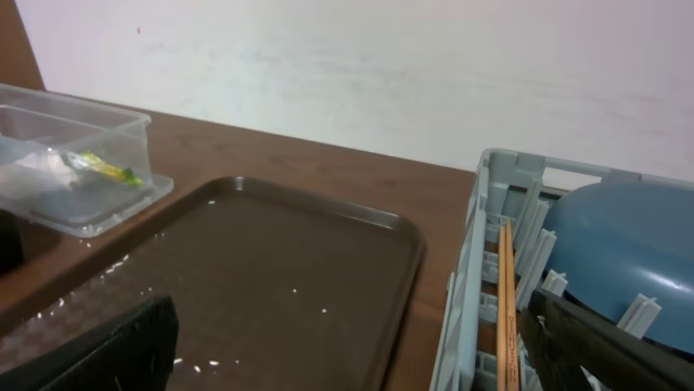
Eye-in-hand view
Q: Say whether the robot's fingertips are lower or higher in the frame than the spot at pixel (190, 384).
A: higher
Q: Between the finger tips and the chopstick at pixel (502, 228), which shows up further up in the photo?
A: the chopstick at pixel (502, 228)
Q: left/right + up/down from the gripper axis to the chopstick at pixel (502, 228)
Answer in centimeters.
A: right 18.7cm / down 14.0cm
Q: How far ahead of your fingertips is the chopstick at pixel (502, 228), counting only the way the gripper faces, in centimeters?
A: roughly 29.2cm
